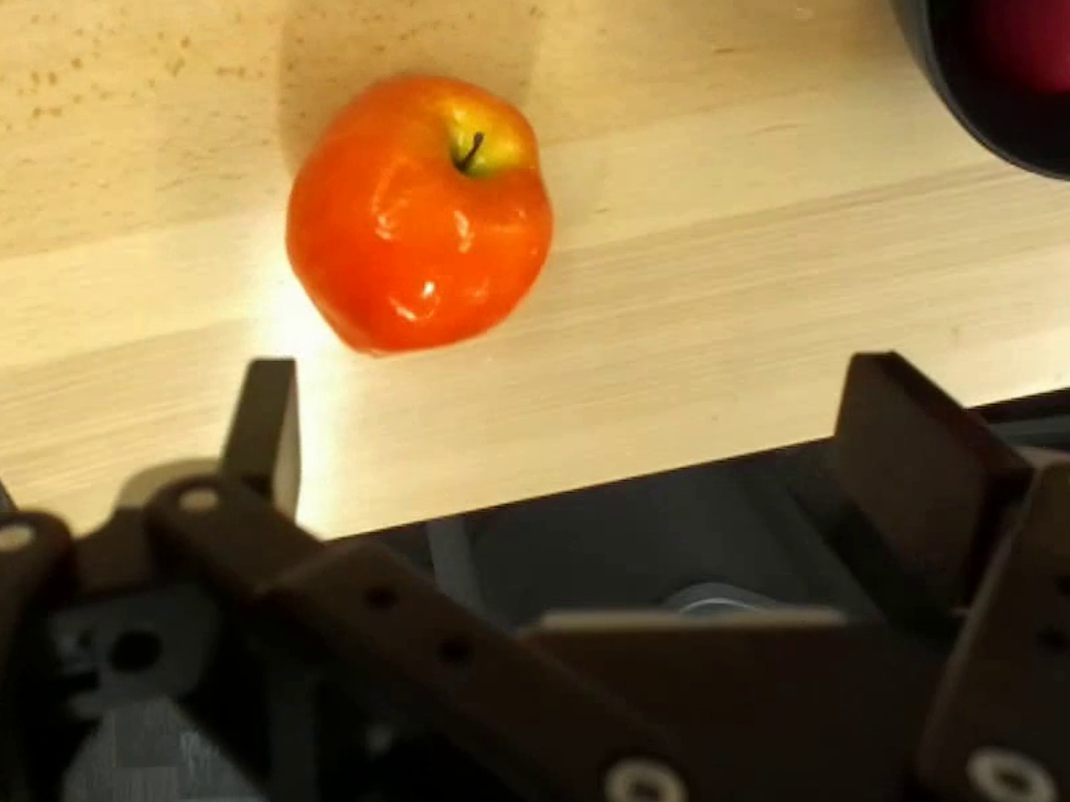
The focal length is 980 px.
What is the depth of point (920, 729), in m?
0.074
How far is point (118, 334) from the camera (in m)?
0.350
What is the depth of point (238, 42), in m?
0.291
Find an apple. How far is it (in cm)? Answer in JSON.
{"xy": [420, 218], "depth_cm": 25.1}
